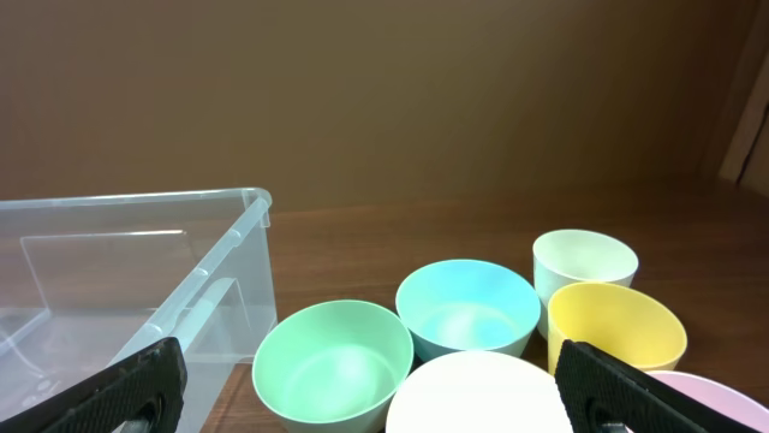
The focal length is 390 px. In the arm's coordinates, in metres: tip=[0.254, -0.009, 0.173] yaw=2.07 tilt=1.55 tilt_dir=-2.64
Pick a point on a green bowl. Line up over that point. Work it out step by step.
Green bowl: at (329, 361)
Going straight down, the gripper lands: below the picture
Error right in the picture ≈ -0.061 m
Error up in the picture ≈ 0.177 m
Picture right, in the arm's axes = (cos(yaw), sin(yaw)) = (cos(2.07), sin(2.07)) = (-0.479, 0.878)
Picture up, in the arm's axes = (-sin(yaw), cos(yaw)) = (-0.878, -0.479)
Move = error right × picture right + error up × picture up = -0.061 × (-0.479, 0.878) + 0.177 × (-0.878, -0.479) = (-0.126, -0.138) m
Goal = tip + move = (0.254, -0.009) + (-0.126, -0.138) = (0.128, -0.147) m
Length of the move = √((-0.126)² + (-0.138)²) = 0.187 m
Lined up before the move (within 0.02 m)? 0.187 ≥ 0.02, so no
